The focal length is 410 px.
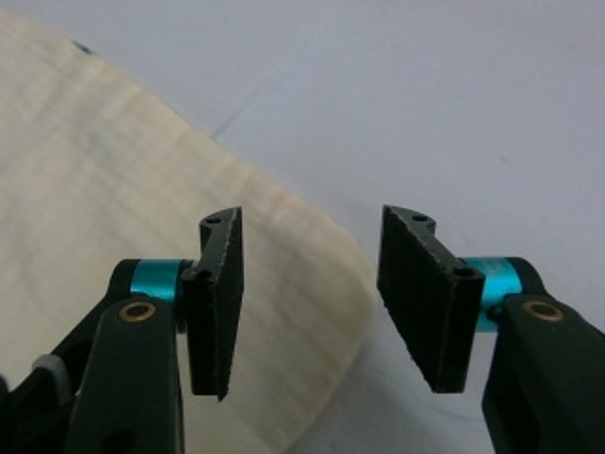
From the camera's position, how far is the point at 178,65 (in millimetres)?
170

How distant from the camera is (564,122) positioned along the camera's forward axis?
0.144m

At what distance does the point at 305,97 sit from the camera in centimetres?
15.7

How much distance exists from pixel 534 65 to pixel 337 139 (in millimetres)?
77

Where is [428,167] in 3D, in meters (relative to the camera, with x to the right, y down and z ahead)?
(0.041, -0.020, 0.140)

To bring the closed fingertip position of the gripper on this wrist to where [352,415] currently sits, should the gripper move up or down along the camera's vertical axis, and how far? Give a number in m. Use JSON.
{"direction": "down", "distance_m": 0.041}

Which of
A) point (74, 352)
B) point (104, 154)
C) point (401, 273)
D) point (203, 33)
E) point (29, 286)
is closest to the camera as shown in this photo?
point (74, 352)

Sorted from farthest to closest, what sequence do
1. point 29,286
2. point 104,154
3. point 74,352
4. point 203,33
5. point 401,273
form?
1. point 203,33
2. point 104,154
3. point 29,286
4. point 401,273
5. point 74,352

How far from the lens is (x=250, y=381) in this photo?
0.370 ft

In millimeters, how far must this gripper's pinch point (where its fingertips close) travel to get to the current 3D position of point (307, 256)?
15

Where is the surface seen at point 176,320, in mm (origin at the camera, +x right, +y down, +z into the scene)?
(-22, 17, 71)

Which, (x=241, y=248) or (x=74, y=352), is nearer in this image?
(x=74, y=352)

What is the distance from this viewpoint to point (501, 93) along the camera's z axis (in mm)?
151

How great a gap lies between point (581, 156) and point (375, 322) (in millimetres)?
87

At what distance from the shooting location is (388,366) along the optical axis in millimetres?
113

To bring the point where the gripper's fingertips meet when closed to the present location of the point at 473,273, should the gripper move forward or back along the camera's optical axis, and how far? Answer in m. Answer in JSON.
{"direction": "back", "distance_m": 0.041}

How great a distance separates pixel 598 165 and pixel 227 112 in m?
0.126

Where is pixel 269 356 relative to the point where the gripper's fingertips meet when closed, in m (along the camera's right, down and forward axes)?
(-0.009, 0.028, 0.003)

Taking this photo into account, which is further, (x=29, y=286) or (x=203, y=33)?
(x=203, y=33)

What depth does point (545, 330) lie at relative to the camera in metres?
0.064

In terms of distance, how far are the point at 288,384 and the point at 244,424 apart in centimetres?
1.5

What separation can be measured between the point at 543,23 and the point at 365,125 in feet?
0.272

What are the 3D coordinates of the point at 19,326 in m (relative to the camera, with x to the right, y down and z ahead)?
(-0.090, 0.032, 0.123)

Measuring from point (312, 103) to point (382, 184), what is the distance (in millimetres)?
43

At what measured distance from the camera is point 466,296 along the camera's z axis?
70 millimetres

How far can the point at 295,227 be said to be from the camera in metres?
0.133

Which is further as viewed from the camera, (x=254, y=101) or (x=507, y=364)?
(x=254, y=101)
